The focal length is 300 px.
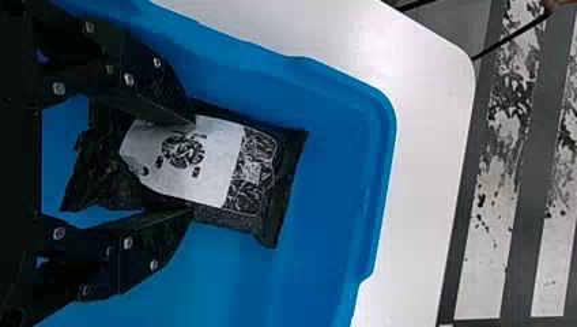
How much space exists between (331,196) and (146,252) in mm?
122

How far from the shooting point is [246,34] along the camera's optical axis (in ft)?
0.738

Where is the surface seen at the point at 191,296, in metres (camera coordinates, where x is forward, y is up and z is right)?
(0.214, -0.098, -0.071)

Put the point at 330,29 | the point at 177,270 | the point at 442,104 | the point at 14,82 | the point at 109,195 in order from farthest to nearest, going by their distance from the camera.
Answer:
the point at 442,104 → the point at 330,29 → the point at 177,270 → the point at 109,195 → the point at 14,82

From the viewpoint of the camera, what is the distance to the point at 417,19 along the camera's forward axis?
134.6 centimetres

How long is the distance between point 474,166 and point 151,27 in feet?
5.692

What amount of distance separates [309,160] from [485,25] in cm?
182.8

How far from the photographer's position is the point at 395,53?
0.289 m

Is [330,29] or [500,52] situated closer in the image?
[330,29]

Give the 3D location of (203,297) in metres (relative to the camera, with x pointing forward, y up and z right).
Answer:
(0.218, -0.101, -0.064)

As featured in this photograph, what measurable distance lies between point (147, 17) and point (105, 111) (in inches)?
2.81

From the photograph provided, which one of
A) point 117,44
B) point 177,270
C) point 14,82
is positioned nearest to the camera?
point 14,82

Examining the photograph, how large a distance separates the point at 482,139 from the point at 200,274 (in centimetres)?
173.6

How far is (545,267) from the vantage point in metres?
1.865

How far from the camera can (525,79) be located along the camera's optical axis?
5.575 ft

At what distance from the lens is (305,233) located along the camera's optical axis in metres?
0.219

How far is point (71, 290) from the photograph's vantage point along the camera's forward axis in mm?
103

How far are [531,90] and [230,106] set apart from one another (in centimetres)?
215.7

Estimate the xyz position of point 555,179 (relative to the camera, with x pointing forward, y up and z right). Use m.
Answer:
(1.881, -0.108, 1.722)

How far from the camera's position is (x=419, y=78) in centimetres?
30.4

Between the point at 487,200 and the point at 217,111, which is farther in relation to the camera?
the point at 487,200

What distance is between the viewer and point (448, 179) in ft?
1.069
